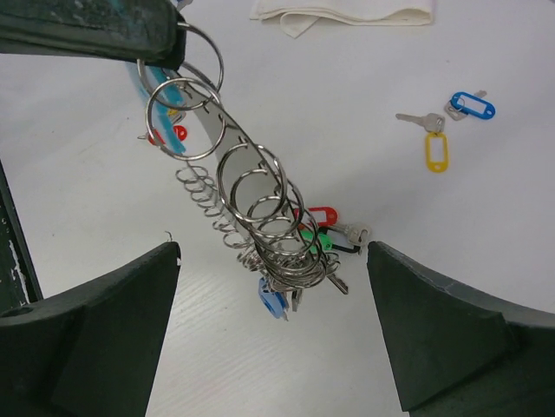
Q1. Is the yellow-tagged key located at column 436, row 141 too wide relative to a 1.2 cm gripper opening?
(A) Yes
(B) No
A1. (A)

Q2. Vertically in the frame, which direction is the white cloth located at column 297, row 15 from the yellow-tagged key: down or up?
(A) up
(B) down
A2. (A)

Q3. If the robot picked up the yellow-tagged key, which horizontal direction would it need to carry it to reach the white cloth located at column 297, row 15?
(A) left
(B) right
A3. (A)

